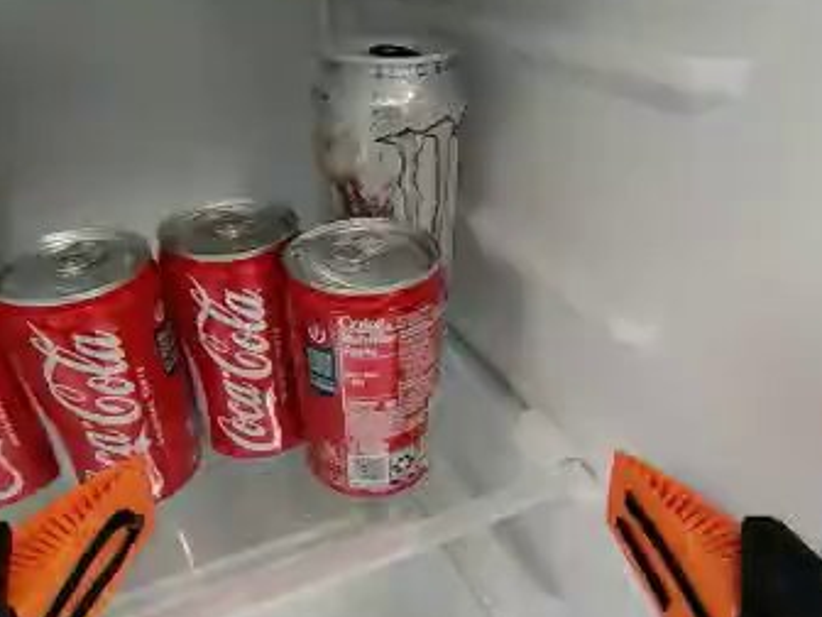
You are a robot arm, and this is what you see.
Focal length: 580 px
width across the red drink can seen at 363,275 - 5.3 cm
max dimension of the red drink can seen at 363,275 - 10.9 cm
